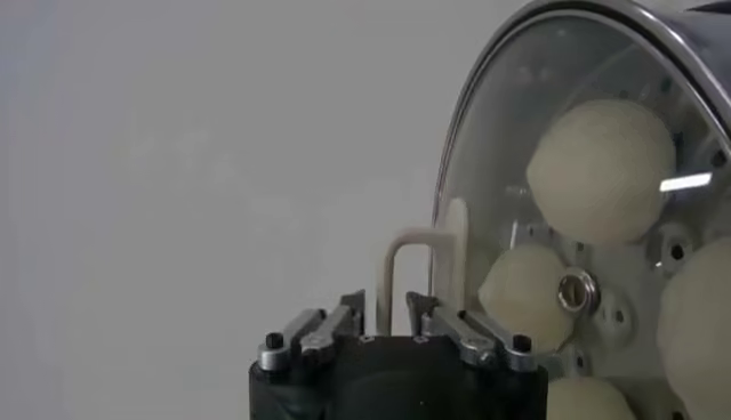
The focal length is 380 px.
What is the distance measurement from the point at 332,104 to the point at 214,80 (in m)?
0.158

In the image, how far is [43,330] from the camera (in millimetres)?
469

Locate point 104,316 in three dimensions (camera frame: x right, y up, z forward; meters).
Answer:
(-0.335, -0.134, 0.473)

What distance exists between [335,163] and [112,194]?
0.286m

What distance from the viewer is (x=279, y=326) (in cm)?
48.3

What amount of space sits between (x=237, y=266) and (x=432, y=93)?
351mm

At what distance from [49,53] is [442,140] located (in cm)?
51.9

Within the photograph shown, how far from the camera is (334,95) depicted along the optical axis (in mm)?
505

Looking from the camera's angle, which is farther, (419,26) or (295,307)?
(419,26)

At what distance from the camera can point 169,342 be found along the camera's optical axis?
47.6 cm

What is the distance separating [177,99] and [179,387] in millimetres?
369

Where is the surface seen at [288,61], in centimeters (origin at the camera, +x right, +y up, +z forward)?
(-10.6, 20.1, 50.0)

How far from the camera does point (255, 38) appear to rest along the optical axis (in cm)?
49.7

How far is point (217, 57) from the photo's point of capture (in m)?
0.491

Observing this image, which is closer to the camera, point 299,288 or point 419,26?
point 299,288

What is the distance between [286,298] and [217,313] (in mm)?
89

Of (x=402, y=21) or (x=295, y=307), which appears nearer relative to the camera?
(x=295, y=307)

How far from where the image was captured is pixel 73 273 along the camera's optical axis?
0.471 metres

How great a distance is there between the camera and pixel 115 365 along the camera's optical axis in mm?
472

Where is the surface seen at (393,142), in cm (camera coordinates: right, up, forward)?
(3.5, 9.5, 51.1)

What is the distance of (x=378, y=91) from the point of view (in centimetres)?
51.2
